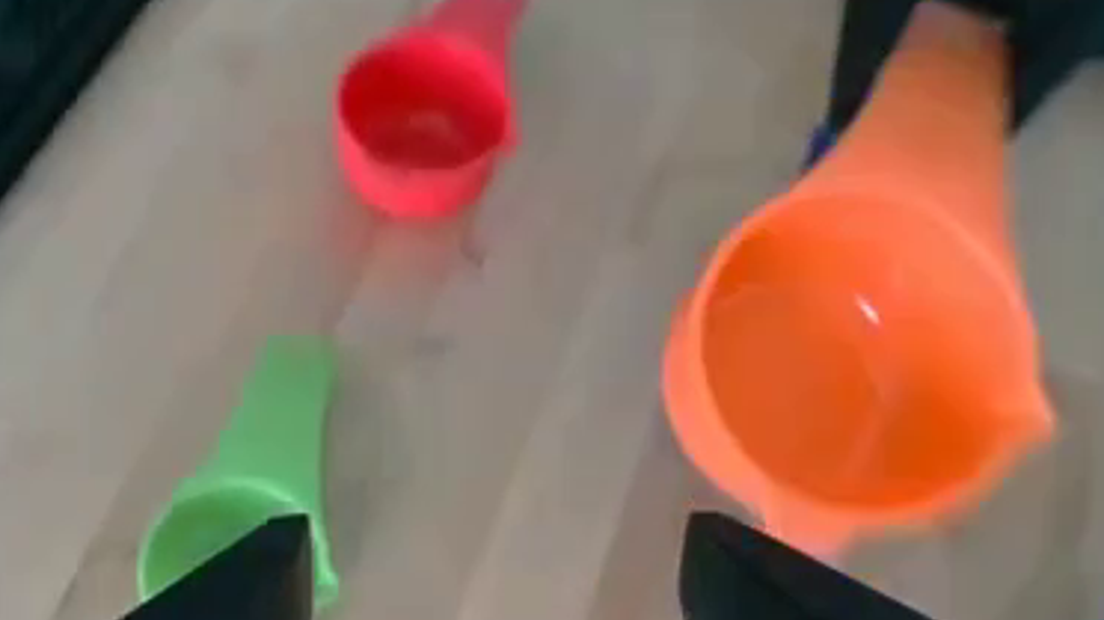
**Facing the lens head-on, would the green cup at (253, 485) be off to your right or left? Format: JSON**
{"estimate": "right"}

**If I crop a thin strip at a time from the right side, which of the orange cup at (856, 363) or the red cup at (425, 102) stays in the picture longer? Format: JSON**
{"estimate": "the red cup"}

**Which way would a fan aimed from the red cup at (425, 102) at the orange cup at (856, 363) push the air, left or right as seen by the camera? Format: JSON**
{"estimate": "right"}

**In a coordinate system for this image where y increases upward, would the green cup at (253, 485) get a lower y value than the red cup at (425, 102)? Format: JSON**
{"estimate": "yes"}

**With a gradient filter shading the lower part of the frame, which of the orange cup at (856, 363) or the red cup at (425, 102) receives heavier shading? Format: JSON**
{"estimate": "the orange cup"}

